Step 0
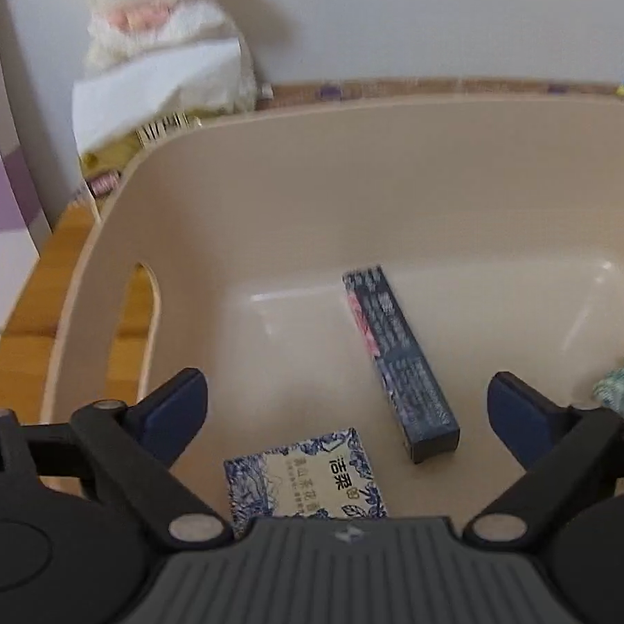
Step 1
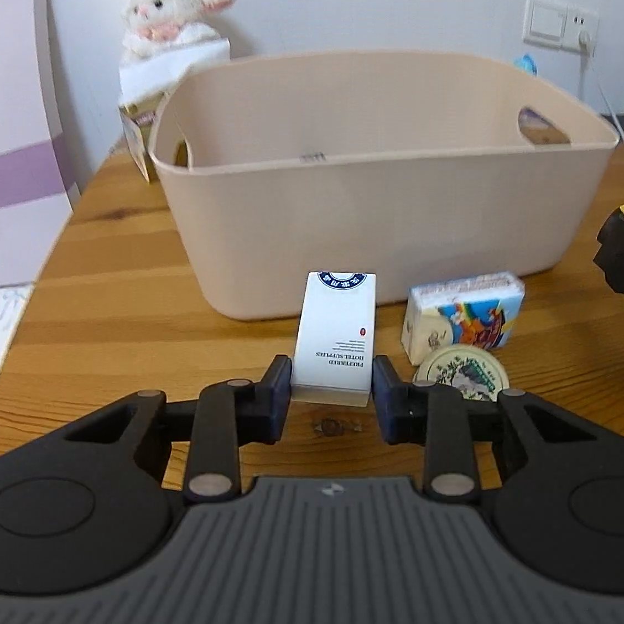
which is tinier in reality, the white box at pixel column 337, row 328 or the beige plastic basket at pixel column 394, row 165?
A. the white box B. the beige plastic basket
A
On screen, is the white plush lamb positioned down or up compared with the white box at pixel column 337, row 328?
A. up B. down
A
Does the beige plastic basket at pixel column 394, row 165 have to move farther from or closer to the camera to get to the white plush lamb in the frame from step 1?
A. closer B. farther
B
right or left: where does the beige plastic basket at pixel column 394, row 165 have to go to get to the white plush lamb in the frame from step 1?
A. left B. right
A
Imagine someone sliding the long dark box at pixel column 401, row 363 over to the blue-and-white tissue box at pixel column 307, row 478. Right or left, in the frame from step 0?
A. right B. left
B
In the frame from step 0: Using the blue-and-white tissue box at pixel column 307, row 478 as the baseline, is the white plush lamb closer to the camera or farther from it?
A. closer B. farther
B
